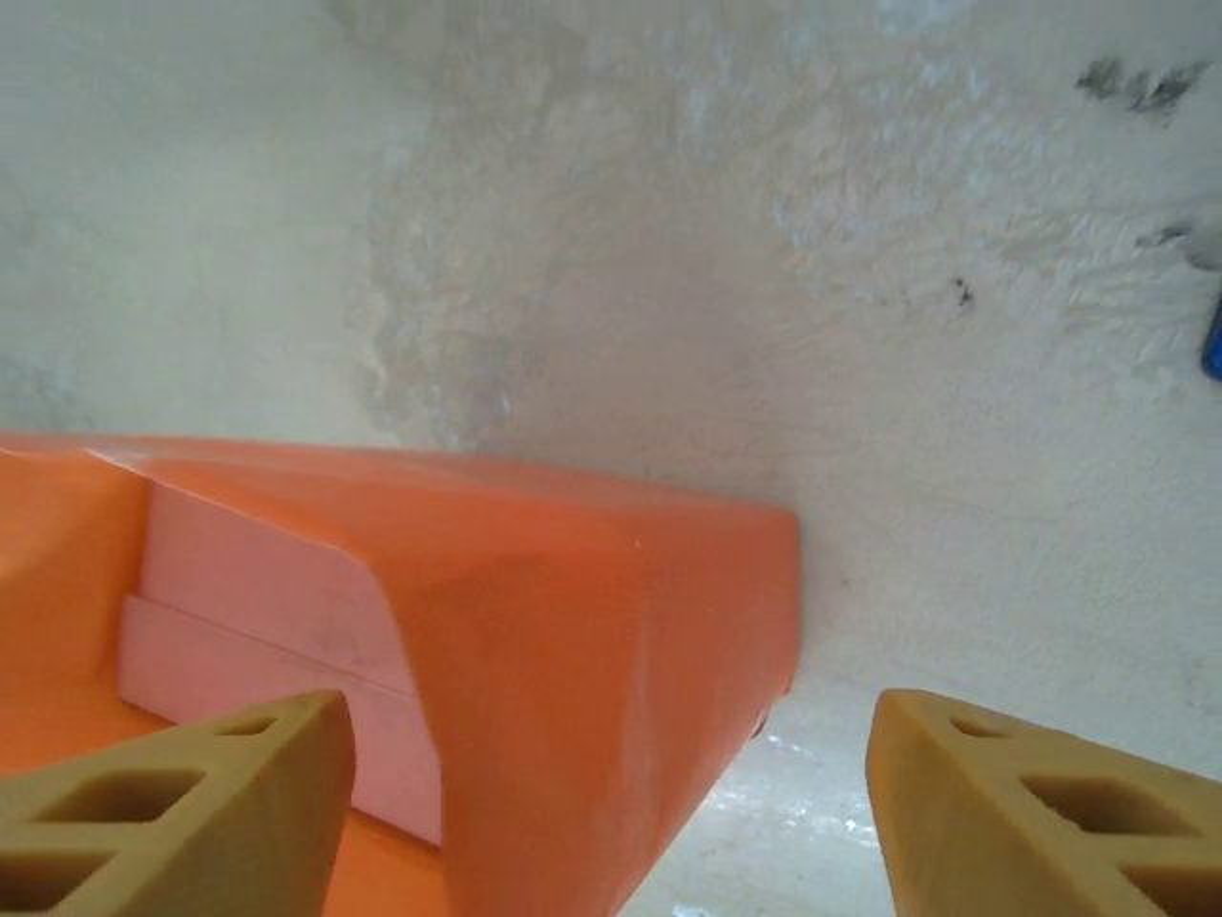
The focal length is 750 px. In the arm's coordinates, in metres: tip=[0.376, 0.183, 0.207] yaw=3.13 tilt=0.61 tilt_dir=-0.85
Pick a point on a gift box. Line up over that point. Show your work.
Gift box: at (249, 610)
Where the gripper would land: (843, 535)
Error right in the picture ≈ -0.118 m
Error up in the picture ≈ -0.007 m
Picture right, in the arm's axes = (cos(yaw), sin(yaw)) = (cos(3.13), sin(3.13)) = (-1.000, 0.012)
Picture up, in the arm's axes = (-sin(yaw), cos(yaw)) = (-0.012, -1.000)
Move = error right * picture right + error up * picture up = -0.118 * (-1.000, 0.012) + (-0.007) * (-0.012, -1.000) = (0.118, 0.006) m
New position = tip + move = (0.376, 0.183) + (0.118, 0.006) = (0.494, 0.189) m
Length of the move = sqrt(0.118^2 + 0.006^2) = 0.118 m
Lined up before moving (within 0.02 m)? 0.118 >= 0.02, so no
